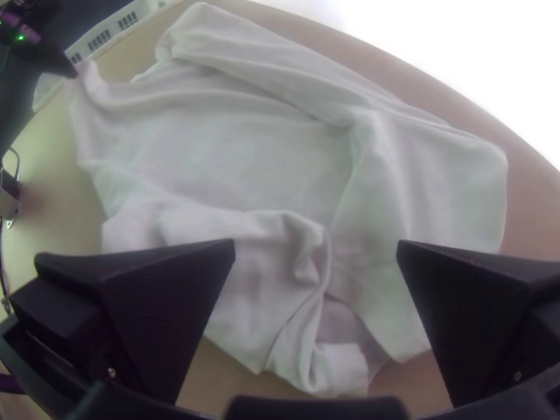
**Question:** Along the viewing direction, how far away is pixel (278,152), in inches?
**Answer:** Roughly 11.0 inches from the viewpoint.

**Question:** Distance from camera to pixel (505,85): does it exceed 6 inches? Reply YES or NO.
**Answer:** YES

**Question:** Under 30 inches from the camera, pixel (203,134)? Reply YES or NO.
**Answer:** YES

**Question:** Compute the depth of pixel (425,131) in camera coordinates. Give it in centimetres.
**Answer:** Depth: 22.4 centimetres.

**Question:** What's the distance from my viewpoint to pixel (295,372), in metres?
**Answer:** Approximately 0.176 metres.

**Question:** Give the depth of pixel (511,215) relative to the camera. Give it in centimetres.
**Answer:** Somewhere near 21.1 centimetres.

